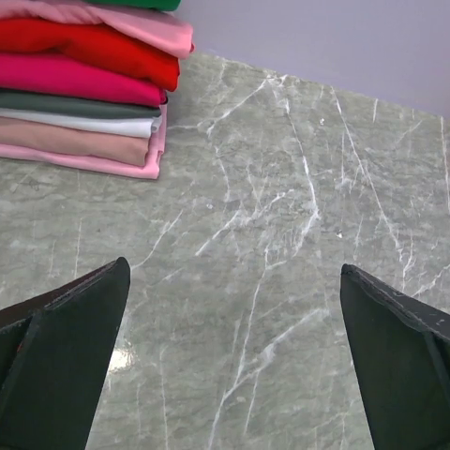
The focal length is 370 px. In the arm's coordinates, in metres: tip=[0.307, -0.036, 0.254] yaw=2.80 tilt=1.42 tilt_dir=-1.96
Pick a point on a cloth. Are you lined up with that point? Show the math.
Cloth: pixel (46, 72)
Where the gripper would land if it went straight down: (159, 367)
Gap right in the image ≈ -0.147 m
Gap up in the image ≈ 0.226 m
Image right, in the arm's axes = (cos(yaw), sin(yaw)) = (cos(2.80), sin(2.80)) = (-0.942, 0.335)
Image up, in the arm's axes = (-sin(yaw), cos(yaw)) = (-0.335, -0.942)
Move = gap right · image right + gap up · image up = -0.147 · (-0.942, 0.335) + 0.226 · (-0.335, -0.942) = (0.063, -0.262) m
New position = tip + move = (0.307, -0.036) + (0.063, -0.262) = (0.370, -0.298) m
Distance to move = √(0.063² + (-0.262)²) = 0.269 m
Lined up (within 0.02 m)? 0.269 ≥ 0.02, so no
